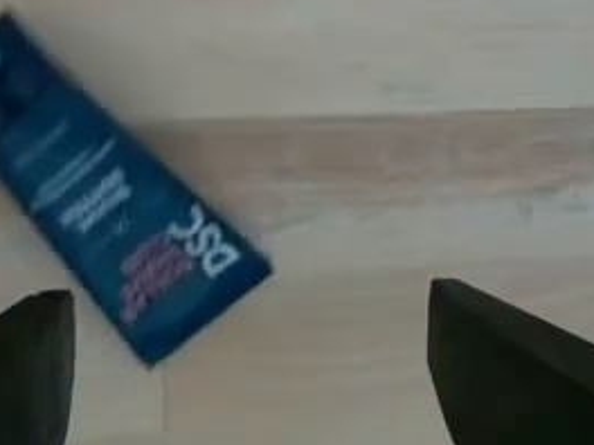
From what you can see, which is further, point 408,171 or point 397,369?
point 397,369

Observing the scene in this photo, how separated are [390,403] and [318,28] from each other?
0.122 meters

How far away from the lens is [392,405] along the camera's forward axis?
9.63 inches

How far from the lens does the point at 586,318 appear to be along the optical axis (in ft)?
0.832

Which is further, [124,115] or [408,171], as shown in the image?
[408,171]

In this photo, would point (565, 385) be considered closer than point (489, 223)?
Yes

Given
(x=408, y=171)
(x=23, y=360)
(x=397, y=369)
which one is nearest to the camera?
(x=23, y=360)

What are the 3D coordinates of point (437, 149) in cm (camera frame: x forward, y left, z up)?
(21.9, -4.0, 2.2)

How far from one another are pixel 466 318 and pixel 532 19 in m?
0.143

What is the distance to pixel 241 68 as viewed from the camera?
0.195 meters

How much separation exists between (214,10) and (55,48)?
0.043 metres

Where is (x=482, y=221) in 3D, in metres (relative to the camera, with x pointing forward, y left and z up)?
(0.232, -0.054, 0.001)

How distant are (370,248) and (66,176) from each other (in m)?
0.095

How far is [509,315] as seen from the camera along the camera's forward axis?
0.098 metres

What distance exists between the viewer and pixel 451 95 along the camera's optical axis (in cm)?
21.5

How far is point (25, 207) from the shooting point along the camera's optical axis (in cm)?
17.3

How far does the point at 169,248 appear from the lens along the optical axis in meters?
0.194

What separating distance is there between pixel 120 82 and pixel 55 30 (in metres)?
0.022

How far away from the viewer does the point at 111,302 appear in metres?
0.196

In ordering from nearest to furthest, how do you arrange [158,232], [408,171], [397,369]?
[158,232]
[408,171]
[397,369]

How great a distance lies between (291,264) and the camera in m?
0.218

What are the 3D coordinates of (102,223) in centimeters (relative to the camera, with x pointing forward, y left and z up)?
(18.0, 5.0, 0.0)

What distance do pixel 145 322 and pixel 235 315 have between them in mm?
29
